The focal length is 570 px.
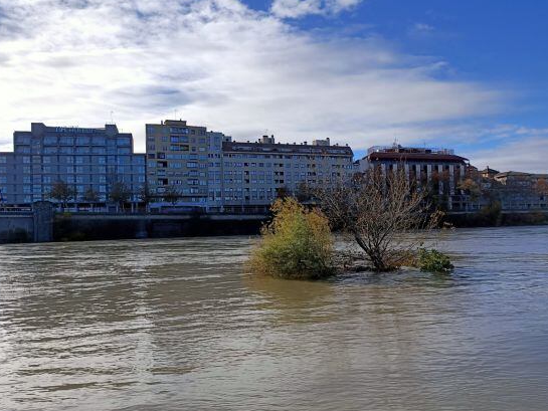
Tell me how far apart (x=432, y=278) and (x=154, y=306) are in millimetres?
11068

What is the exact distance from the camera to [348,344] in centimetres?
1118

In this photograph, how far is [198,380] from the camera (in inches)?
350

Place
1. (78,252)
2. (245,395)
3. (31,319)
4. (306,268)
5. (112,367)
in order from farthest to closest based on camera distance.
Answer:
(78,252)
(306,268)
(31,319)
(112,367)
(245,395)

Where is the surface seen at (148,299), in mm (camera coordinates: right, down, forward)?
(-4025, 3029, 18253)

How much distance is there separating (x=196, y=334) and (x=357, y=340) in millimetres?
3521

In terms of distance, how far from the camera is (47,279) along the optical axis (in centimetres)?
2561

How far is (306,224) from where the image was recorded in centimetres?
2275

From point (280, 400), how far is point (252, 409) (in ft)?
1.63

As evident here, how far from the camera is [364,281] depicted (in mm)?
21445

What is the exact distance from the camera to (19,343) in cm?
1186

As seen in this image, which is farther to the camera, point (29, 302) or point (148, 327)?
point (29, 302)

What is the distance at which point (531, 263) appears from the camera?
28780 mm

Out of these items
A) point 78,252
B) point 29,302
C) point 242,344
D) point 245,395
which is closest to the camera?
point 245,395

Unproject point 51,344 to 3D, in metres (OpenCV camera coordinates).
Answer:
(-4.59, 2.86, 11.70)

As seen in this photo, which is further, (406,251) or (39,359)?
(406,251)

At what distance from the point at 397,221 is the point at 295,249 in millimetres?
4661

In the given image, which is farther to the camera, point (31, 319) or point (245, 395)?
point (31, 319)

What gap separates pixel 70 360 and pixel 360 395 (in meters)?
5.42

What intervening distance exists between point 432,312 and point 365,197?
9.90 meters

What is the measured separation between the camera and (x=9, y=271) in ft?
99.8

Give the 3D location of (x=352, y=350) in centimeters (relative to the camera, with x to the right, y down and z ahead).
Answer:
(145, 269, 1065)

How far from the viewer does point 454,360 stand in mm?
9819
